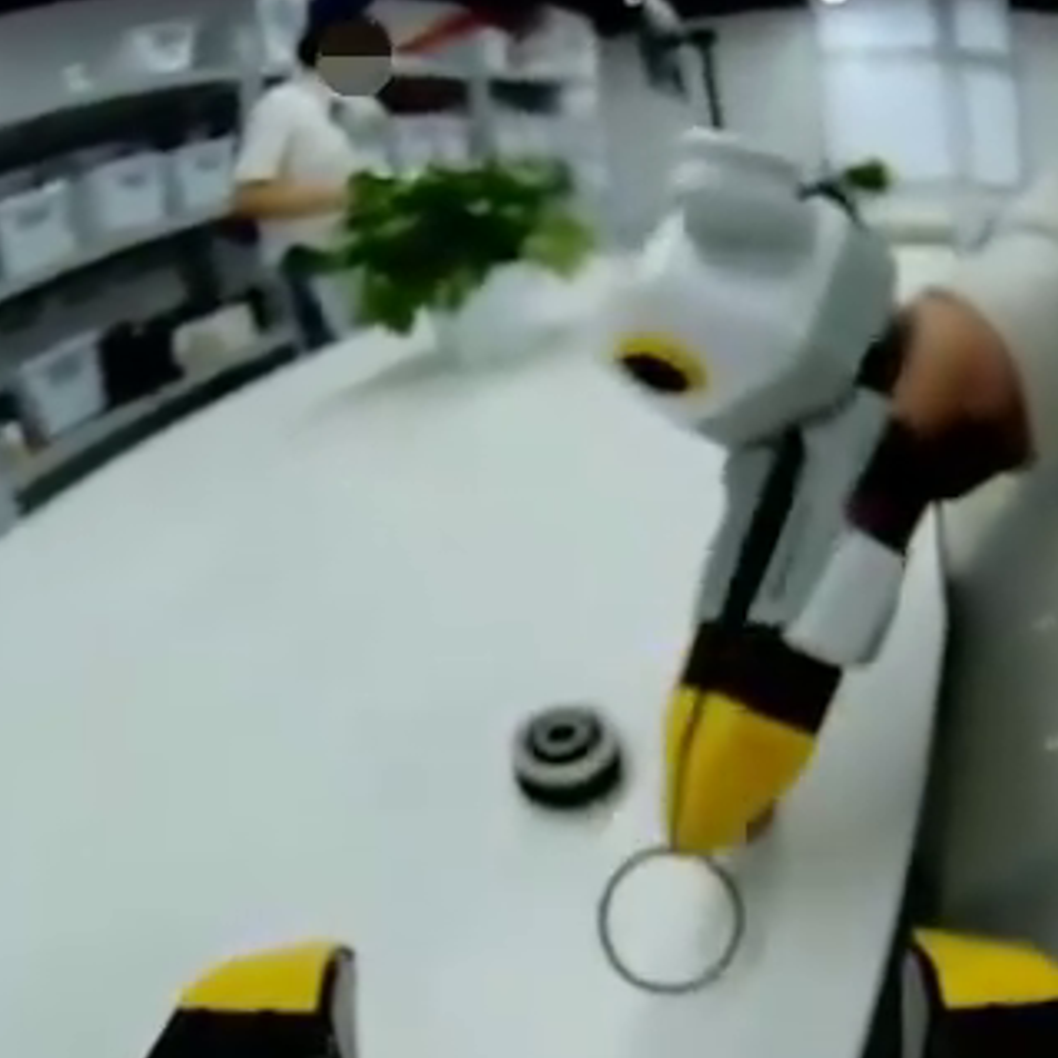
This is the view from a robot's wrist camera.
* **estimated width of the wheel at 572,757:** 41 mm
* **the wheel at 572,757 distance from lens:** 257 mm
